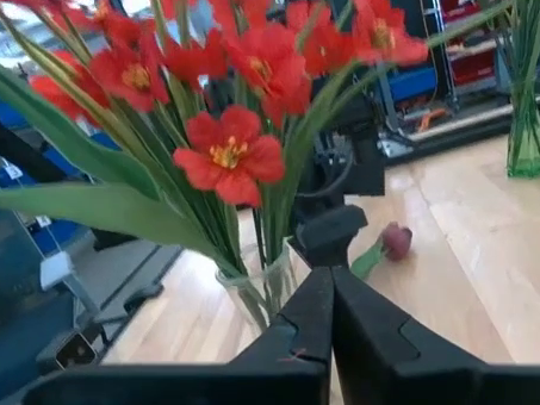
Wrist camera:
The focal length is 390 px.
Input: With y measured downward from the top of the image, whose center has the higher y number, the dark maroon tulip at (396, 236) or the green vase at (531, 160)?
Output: the dark maroon tulip
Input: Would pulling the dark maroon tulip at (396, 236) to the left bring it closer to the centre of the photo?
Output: yes
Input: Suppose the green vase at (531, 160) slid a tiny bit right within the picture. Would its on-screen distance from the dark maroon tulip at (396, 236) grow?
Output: yes
